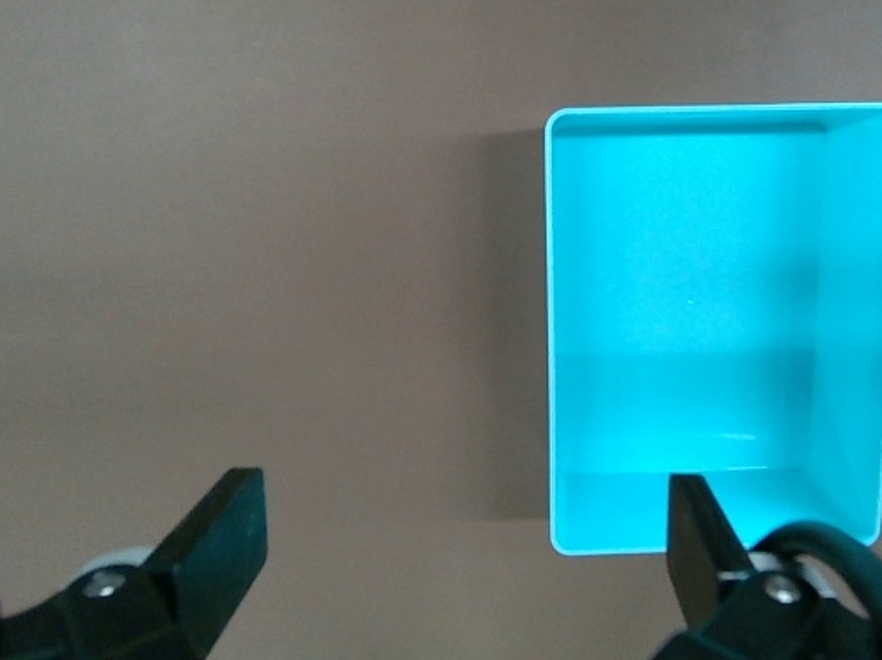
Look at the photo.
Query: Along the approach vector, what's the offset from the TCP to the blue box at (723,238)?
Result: 40 centimetres
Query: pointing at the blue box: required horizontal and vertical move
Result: right: 18 centimetres / up: 1 centimetre
